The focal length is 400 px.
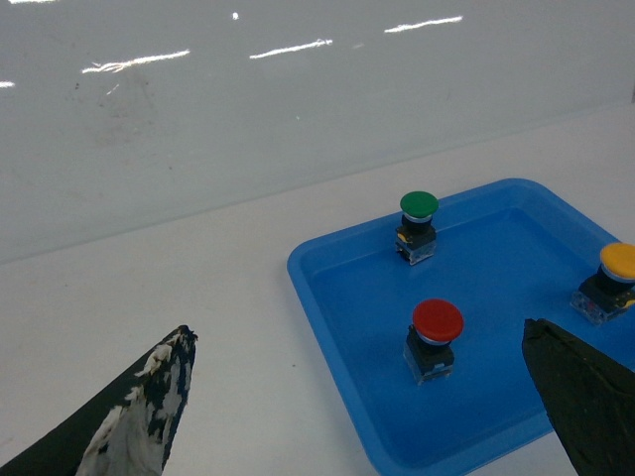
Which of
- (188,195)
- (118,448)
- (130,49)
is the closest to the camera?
(118,448)

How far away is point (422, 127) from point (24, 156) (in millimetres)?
532

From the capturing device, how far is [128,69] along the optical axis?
18.47 inches

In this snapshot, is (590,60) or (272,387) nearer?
(272,387)

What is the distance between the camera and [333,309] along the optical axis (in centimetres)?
40.4

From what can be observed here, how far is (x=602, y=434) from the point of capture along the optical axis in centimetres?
7.7

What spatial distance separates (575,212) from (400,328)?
24.5cm

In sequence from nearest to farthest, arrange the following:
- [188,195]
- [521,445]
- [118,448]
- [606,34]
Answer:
1. [118,448]
2. [521,445]
3. [188,195]
4. [606,34]

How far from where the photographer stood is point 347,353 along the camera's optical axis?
36.7 cm

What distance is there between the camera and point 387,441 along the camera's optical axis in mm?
308

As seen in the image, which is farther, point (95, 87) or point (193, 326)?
point (95, 87)

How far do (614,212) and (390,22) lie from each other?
1.223 feet

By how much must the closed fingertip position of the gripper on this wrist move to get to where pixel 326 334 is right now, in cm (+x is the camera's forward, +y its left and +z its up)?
(25.0, 0.8, -5.4)

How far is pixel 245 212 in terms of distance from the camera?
537 millimetres

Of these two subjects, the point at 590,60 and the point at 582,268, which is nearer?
the point at 582,268

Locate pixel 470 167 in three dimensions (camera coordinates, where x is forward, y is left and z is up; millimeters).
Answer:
(572, -207, 116)

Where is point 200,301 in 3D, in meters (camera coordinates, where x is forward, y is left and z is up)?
(0.430, 0.135, -0.059)

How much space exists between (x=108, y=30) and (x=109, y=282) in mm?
287

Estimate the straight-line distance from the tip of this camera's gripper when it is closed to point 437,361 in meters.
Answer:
0.237

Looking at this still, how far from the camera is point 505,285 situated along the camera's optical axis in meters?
0.411

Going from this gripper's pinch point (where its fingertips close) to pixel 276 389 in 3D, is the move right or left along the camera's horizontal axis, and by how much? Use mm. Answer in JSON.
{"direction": "left", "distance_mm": 53}

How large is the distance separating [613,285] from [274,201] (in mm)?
392

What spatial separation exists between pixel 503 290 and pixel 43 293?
51.1 centimetres

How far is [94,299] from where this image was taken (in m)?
0.444

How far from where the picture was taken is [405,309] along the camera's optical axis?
1.303ft

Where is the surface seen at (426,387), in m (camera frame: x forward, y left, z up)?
(0.337, -0.084, -0.119)

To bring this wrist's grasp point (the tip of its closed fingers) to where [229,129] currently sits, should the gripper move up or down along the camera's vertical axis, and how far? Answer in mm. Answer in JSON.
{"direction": "up", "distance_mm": 181}
